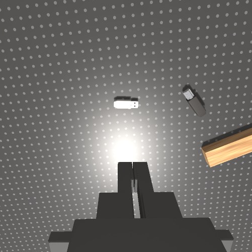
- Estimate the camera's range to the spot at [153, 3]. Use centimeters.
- Roughly 29.3 centimeters.
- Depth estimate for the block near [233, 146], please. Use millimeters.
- Roughly 360 millimeters.
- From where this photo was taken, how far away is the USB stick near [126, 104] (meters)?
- The USB stick near [126, 104] sits about 0.338 meters away.
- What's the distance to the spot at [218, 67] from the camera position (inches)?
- 12.9 inches from the camera.
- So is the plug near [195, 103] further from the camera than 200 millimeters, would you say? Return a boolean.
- True
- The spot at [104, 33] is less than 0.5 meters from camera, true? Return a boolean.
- True
